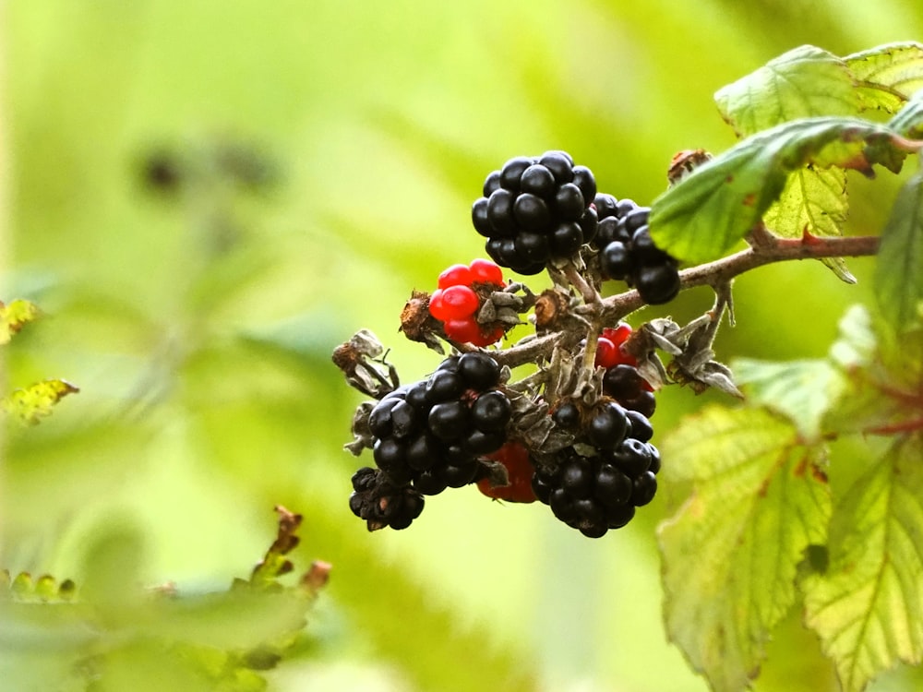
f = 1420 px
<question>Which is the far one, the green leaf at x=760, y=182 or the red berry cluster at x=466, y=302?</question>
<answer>red berry cluster</answer>
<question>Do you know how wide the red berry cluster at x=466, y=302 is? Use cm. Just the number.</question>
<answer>1.3</answer>
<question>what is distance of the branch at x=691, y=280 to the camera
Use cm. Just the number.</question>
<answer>21.9</answer>
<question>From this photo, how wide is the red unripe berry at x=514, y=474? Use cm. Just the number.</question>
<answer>1.0</answer>
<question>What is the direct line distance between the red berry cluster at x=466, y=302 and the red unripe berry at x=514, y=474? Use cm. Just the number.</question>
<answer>3.1</answer>
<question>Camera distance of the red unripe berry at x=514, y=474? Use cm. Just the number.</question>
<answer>24.4</answer>
